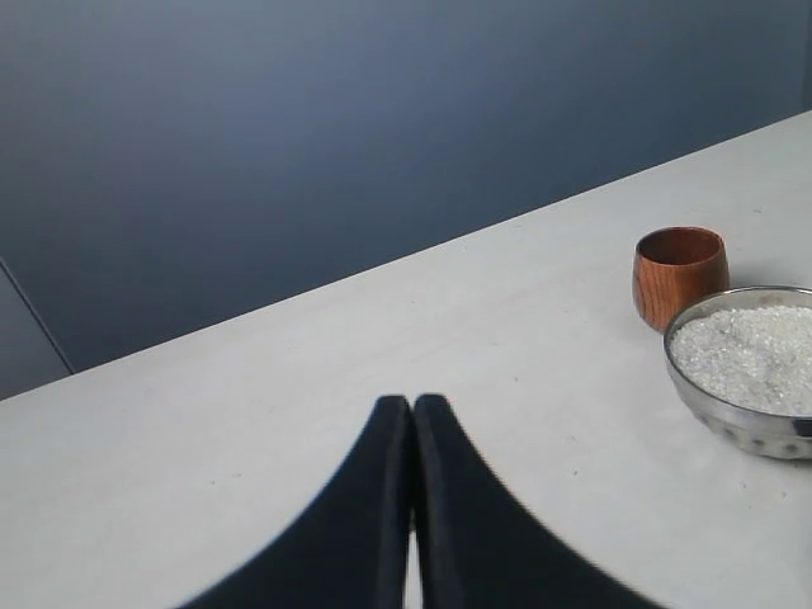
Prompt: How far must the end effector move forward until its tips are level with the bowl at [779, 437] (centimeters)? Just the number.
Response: 21.9

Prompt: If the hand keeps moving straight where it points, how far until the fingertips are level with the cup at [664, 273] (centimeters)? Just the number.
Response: 38.1

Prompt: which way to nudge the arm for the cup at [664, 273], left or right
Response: right

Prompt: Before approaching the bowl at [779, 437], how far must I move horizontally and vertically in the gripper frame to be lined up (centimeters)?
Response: right: 22.3, then down: 15.0

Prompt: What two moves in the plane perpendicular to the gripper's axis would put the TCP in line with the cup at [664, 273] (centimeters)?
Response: right: 21.1, then down: 10.6

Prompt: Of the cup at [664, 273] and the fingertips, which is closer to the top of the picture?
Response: the cup at [664, 273]

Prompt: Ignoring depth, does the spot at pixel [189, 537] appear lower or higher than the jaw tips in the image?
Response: lower

